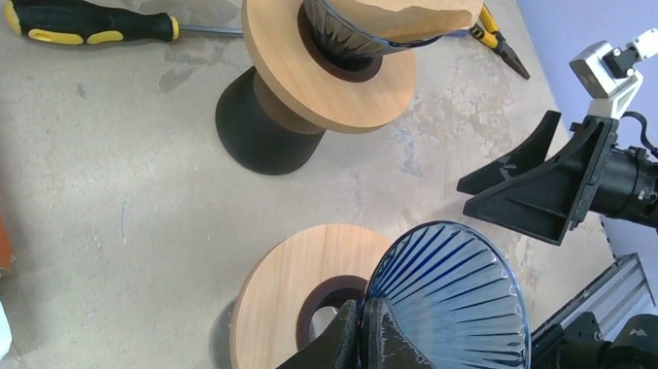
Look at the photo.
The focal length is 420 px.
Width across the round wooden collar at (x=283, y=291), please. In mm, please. 38 millimeters.
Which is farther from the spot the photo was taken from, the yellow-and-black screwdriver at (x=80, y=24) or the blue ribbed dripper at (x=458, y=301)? The yellow-and-black screwdriver.
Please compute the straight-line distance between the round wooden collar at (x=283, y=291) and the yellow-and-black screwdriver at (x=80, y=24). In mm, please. 250 millimeters.
